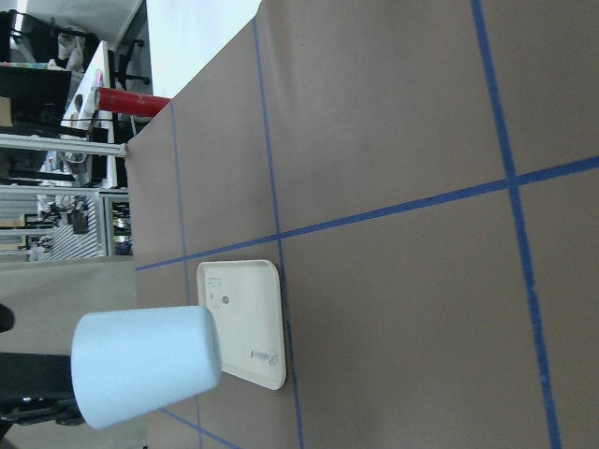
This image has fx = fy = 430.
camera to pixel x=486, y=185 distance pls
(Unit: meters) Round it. 0.44 m
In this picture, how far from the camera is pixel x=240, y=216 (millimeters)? 834 mm
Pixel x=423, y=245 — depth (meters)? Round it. 0.50 m
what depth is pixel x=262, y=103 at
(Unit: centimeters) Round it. 76 cm
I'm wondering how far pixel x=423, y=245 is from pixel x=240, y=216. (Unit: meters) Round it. 0.42 m
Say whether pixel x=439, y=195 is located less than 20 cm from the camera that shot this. No
